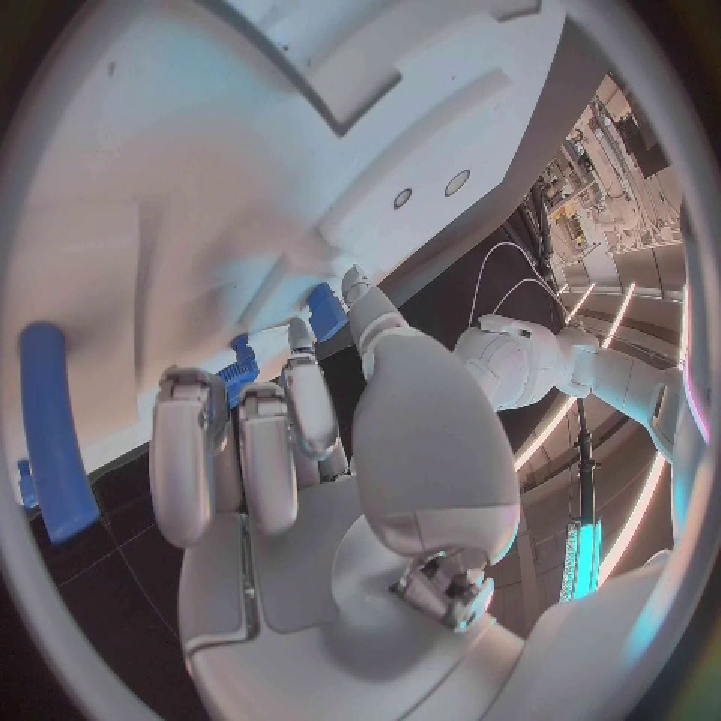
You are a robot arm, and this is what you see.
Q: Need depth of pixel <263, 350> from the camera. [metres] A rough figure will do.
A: Close to 0.18 metres.
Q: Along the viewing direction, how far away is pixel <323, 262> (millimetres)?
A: 116 millimetres or so.
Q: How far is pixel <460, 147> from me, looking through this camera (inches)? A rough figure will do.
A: 3 inches, roughly.
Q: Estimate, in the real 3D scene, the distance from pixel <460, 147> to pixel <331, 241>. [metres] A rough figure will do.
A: 0.08 metres
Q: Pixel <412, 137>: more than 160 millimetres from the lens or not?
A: no
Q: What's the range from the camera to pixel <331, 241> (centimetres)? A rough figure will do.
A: The depth is 9 centimetres.
